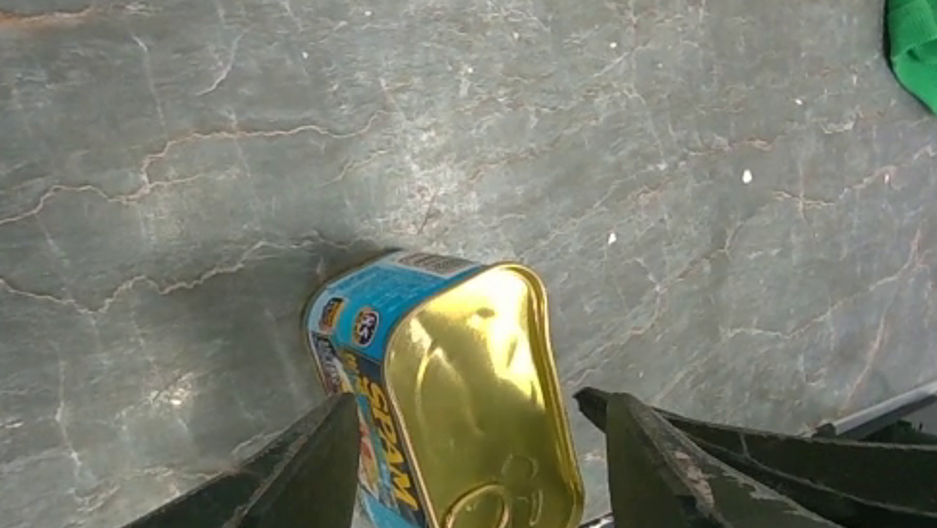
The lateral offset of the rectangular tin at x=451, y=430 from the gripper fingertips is 0.8 cm to the left.
